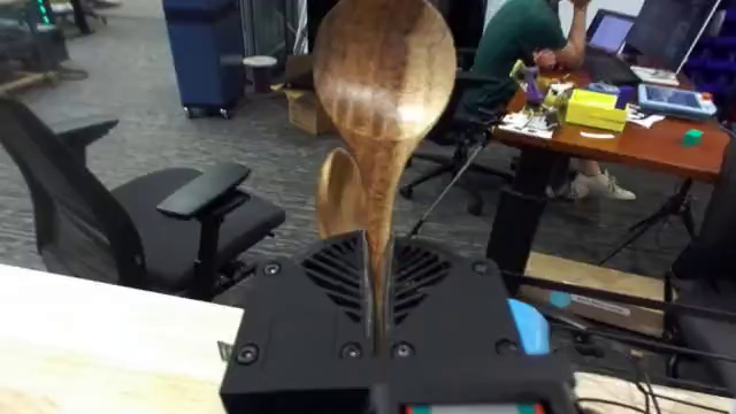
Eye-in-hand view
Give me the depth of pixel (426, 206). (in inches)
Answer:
91.3 in from the camera.
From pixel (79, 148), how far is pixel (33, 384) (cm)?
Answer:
That's roughly 102.8 cm.
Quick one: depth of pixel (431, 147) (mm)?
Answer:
Pixel (431, 147) sits about 2995 mm away.
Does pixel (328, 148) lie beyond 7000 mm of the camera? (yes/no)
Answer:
No
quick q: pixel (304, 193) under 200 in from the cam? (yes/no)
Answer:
Yes
